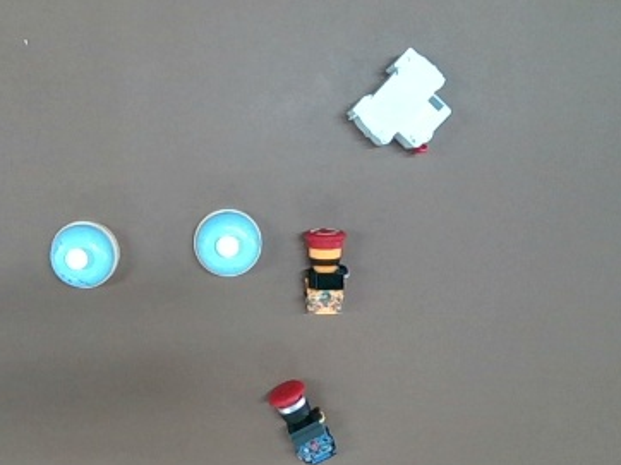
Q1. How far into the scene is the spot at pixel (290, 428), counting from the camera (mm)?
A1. 633 millimeters

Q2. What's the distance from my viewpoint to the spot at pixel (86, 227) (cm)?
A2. 59.4 centimeters

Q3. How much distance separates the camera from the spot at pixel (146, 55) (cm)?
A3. 60.9 centimeters

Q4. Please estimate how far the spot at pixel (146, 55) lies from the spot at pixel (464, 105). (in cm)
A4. 29.7 centimeters

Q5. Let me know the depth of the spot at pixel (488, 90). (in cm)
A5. 64.4 centimeters

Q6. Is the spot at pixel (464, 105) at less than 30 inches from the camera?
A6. yes

